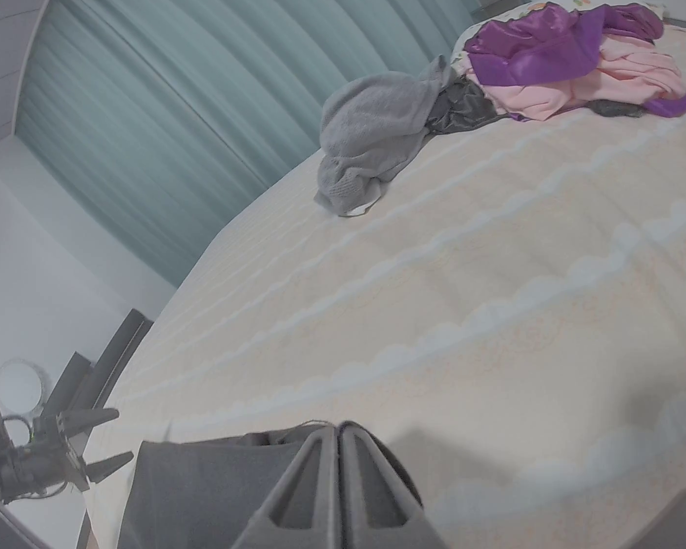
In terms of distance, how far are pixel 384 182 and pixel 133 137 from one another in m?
2.052

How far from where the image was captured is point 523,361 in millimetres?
90

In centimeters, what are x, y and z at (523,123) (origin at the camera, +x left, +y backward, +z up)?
(-19.1, -21.6, 16.4)

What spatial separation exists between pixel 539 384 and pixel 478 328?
40 mm

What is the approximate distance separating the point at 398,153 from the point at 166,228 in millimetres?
2246

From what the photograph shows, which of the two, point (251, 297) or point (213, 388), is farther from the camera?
point (251, 297)

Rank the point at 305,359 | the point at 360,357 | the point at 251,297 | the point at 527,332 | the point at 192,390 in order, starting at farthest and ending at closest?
the point at 251,297 > the point at 192,390 > the point at 305,359 > the point at 360,357 > the point at 527,332

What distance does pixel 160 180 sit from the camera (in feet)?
5.217

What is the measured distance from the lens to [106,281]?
1771 millimetres

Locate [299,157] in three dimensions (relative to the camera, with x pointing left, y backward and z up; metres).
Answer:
(0.259, -1.473, 0.720)

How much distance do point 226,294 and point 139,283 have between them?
7.895 ft

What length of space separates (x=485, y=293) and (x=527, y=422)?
6.9 centimetres

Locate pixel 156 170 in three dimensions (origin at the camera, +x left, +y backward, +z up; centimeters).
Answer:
(135.1, -153.2, 80.0)

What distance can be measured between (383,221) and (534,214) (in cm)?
13.8

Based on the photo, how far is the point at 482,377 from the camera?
0.320 feet

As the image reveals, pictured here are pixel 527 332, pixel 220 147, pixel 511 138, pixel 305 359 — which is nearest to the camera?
pixel 527 332

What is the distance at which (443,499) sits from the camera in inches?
2.80

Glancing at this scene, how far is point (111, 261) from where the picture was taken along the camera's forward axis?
1859mm

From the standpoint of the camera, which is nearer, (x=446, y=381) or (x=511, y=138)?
(x=446, y=381)

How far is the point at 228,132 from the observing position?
1.374 m

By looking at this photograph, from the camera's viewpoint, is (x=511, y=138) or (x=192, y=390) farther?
(x=192, y=390)

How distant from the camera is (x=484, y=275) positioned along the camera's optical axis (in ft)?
0.437

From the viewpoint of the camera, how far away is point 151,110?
4.078 ft
